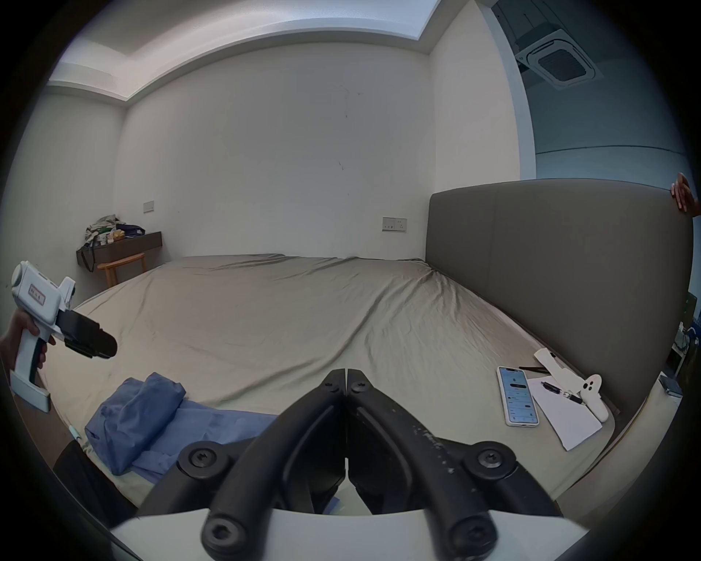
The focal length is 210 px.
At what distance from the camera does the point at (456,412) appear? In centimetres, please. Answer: 29.0 centimeters
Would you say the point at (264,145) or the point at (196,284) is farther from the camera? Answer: the point at (264,145)
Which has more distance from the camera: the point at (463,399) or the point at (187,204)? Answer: the point at (187,204)
